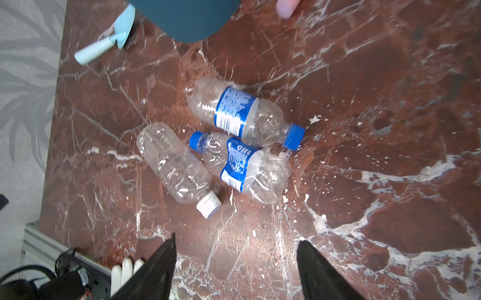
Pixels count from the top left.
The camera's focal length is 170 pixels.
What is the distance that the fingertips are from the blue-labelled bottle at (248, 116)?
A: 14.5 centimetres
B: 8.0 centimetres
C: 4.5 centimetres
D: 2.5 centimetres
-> A
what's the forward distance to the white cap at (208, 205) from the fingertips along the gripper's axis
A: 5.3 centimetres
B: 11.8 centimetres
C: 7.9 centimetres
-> B
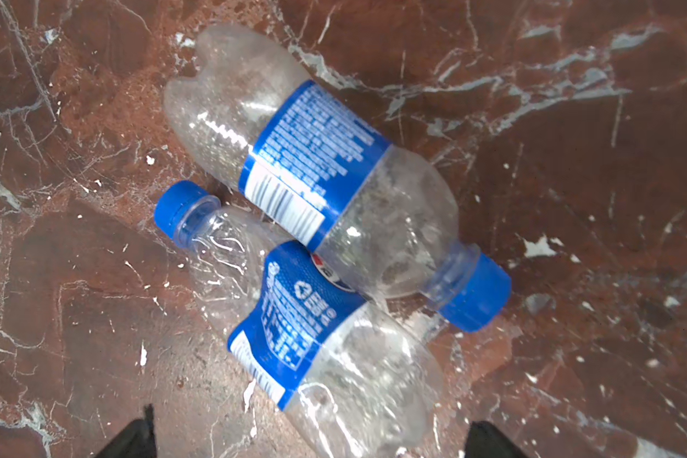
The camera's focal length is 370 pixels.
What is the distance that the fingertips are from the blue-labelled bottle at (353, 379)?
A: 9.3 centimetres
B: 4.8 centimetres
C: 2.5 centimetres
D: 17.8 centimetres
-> B
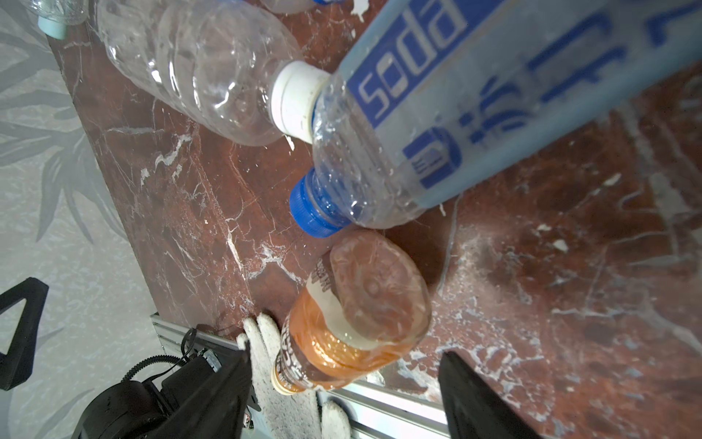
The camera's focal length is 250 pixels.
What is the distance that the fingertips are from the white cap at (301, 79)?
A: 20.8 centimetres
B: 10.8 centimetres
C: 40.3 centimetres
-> B
